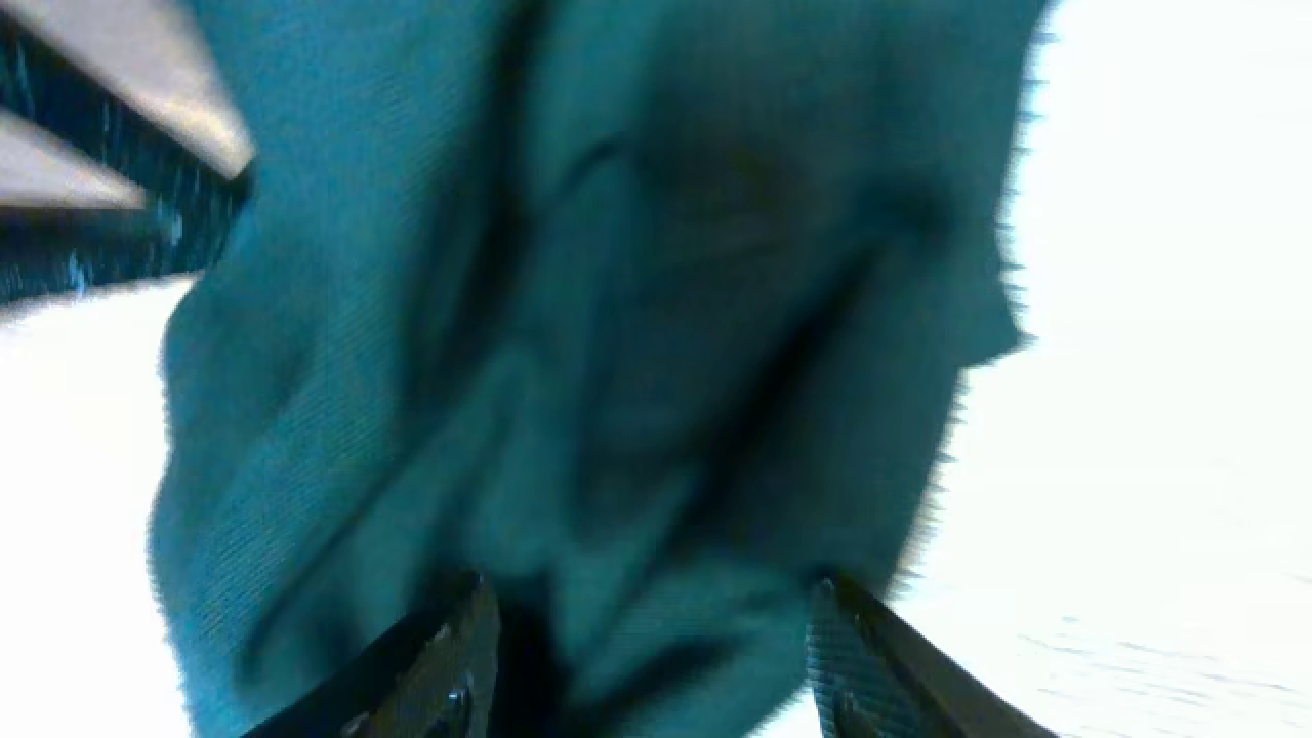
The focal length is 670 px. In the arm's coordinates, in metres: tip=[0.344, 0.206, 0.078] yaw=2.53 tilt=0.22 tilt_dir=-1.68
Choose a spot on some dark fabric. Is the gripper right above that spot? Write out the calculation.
Dark fabric: at (595, 310)
Spot straight below the gripper: (680, 450)
Error right in the image ≈ -0.022 m
Error up in the image ≈ 0.031 m
Image right, in the arm's axes = (cos(yaw), sin(yaw)) = (cos(2.53), sin(2.53)) = (-0.819, 0.574)
Image up, in the arm's axes = (-sin(yaw), cos(yaw)) = (-0.574, -0.819)
Move = error right × image right + error up × image up = -0.022 × (-0.819, 0.574) + 0.031 × (-0.574, -0.819) = (0.000, -0.038) m
New position = tip + move = (0.344, 0.206) + (0.000, -0.038) = (0.344, 0.168) m
Length of the move = √(0.000² + (-0.038)²) = 0.038 m
Lined up (within 0.02 m)? 0.038 ≥ 0.02, so no
